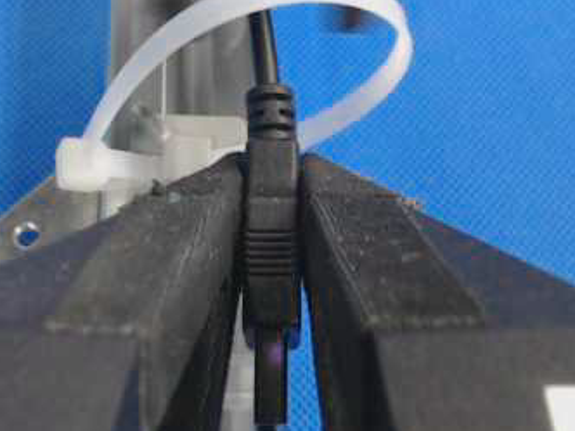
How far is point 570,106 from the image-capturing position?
0.234 meters

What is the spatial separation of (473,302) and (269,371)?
71mm

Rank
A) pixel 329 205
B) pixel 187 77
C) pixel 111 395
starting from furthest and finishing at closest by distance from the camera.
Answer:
pixel 187 77 → pixel 329 205 → pixel 111 395

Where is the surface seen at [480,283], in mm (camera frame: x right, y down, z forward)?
(15, 5, 89)

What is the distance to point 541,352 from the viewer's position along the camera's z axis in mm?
73

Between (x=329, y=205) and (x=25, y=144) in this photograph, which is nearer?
(x=329, y=205)

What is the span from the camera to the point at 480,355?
0.240 ft

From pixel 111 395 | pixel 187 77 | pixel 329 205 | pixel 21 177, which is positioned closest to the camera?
pixel 111 395

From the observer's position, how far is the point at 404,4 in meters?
0.241

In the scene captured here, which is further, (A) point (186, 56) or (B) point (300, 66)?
(B) point (300, 66)

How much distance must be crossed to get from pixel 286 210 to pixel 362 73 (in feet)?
0.311

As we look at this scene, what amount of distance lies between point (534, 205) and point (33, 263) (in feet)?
0.492

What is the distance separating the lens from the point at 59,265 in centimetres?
9.2

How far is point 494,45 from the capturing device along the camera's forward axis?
23.9cm

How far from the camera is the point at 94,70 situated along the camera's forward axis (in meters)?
0.229

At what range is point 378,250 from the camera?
0.335ft

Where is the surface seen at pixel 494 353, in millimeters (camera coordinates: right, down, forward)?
(14, 9, 73)

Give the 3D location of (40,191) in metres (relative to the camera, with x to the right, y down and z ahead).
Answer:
(-0.043, -0.004, 0.192)

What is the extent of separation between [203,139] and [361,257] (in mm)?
91

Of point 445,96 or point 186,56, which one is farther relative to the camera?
point 445,96

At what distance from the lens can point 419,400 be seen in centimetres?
7.0

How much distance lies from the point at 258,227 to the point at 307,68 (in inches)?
3.72

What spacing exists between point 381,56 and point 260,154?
0.293ft
